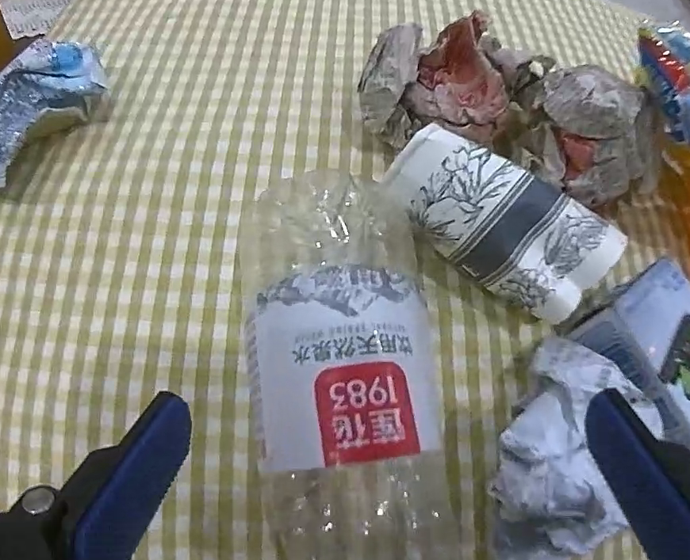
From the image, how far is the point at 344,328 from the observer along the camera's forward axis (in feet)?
0.400

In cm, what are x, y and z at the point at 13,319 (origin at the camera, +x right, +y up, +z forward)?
(-13.9, -1.8, 16.9)

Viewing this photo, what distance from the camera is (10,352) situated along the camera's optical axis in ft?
0.537

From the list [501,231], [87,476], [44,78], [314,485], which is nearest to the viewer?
[87,476]

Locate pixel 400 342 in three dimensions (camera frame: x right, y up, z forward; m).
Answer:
(0.014, -0.016, 0.125)

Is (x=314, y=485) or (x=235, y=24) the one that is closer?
(x=314, y=485)

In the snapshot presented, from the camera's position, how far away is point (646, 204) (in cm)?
22.9

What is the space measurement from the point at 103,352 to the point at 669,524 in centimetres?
18.3

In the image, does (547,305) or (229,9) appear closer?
(547,305)

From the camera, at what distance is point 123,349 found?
172mm

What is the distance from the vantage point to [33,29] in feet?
1.034

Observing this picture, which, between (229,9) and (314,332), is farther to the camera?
(229,9)

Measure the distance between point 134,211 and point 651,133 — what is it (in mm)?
233

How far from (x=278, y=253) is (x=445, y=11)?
23.0cm

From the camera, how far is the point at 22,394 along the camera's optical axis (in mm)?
158

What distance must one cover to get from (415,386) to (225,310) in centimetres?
9.0

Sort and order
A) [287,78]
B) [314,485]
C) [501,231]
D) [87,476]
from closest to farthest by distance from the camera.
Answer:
[87,476]
[314,485]
[501,231]
[287,78]

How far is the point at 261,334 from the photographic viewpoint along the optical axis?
131mm

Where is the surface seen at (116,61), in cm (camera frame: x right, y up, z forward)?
(-12.9, 11.8, 23.0)

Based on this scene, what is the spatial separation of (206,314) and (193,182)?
61mm

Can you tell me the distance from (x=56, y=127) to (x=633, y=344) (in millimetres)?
270

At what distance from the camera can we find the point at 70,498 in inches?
2.74

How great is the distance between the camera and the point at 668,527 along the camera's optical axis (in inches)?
2.45
